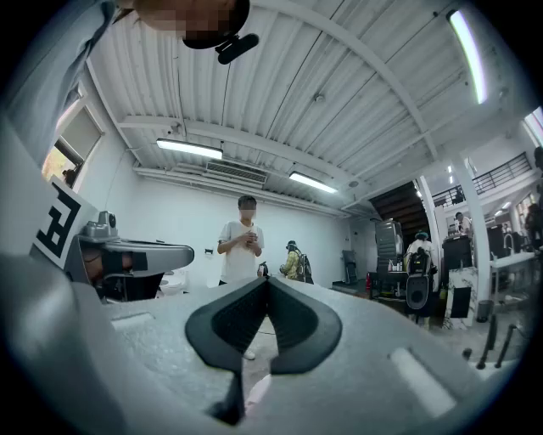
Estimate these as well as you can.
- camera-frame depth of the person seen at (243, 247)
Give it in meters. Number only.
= 1.19
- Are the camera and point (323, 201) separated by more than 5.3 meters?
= nope
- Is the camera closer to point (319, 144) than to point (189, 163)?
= yep
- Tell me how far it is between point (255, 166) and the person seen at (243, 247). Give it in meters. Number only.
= 1.72
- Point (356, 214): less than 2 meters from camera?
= nope
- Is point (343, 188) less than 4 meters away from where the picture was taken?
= yep
